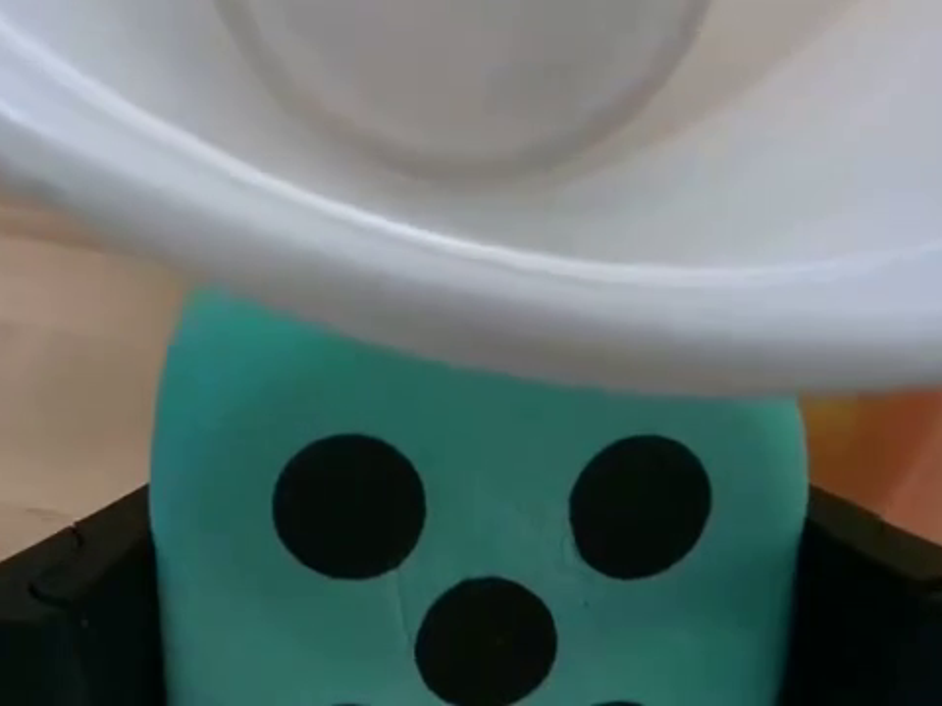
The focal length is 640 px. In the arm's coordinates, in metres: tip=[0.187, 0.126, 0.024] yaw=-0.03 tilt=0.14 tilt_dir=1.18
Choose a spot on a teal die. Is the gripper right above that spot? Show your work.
Teal die: pixel (479, 540)
Going straight down, the gripper lands at: (450, 469)
Error right in the image ≈ -0.003 m
Error up in the image ≈ 0.009 m, ignoring height (the point only appears below the landing spot because of the viewpoint)
Image right, in the arm's axes = (cos(yaw), sin(yaw)) = (cos(-0.03), sin(-0.03)) = (1.000, -0.030)
Image up, in the arm's axes = (-sin(yaw), cos(yaw)) = (0.030, 1.000)
Move = error right × image right + error up × image up = -0.003 × (1.000, -0.030) + 0.009 × (0.030, 1.000) = (-0.003, 0.009) m
New position = tip + move = (0.187, 0.126) + (-0.003, 0.009) = (0.184, 0.135) m
Length of the move = √((-0.003)² + 0.009²) = 0.009 m
Lined up (within 0.02 m)? 0.009 < 0.02, so yes
